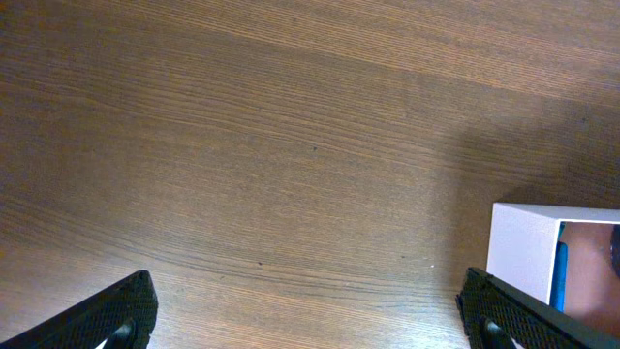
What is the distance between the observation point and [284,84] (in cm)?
34.9

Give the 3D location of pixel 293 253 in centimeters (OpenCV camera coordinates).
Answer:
(-2.1, 9.0, 36.1)

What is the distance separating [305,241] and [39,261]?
30.7 centimetres

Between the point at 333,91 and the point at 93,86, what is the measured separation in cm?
26.8

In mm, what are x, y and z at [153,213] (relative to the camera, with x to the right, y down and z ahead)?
(-180, 44, 356)

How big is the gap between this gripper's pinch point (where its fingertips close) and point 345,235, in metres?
0.270

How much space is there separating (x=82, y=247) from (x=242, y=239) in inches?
7.26

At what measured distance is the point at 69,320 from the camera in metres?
0.065

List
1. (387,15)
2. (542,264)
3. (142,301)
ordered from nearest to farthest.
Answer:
(142,301)
(542,264)
(387,15)

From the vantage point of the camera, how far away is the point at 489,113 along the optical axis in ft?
1.160

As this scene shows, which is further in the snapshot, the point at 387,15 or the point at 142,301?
the point at 387,15

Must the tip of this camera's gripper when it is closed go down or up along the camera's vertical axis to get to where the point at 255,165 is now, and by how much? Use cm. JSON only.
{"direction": "up", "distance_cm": 4.5}

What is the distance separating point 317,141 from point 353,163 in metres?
0.047

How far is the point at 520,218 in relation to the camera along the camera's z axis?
1.017 ft

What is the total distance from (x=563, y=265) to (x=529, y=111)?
0.580ft

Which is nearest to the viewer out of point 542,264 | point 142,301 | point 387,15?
point 142,301

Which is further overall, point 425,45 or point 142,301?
point 425,45

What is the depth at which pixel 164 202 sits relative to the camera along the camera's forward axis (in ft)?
1.166

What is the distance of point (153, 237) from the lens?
35.8 centimetres

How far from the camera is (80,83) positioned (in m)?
0.347

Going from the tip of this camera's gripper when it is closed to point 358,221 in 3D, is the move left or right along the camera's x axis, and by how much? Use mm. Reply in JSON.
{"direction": "right", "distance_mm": 55}

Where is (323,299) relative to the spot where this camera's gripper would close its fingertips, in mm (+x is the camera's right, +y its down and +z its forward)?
(14, 110, 269)

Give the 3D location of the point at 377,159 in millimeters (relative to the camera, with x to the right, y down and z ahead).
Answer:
(74, -18, 355)

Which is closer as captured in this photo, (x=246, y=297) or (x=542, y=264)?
(x=542, y=264)

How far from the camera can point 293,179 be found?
356 mm

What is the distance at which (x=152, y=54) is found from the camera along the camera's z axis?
346 mm

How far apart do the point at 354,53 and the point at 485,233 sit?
0.254 meters
